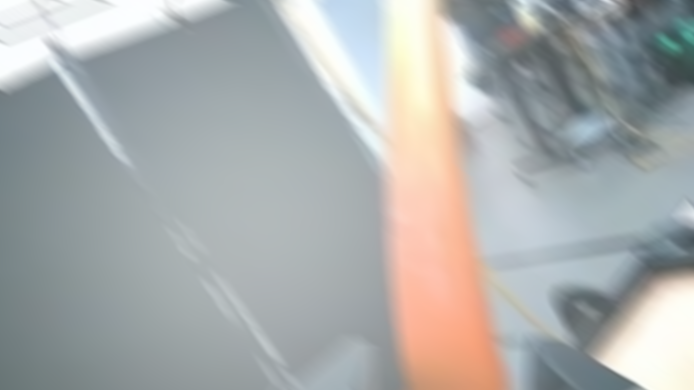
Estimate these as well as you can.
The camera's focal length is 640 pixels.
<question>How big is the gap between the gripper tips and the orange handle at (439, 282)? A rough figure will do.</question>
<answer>3 cm</answer>
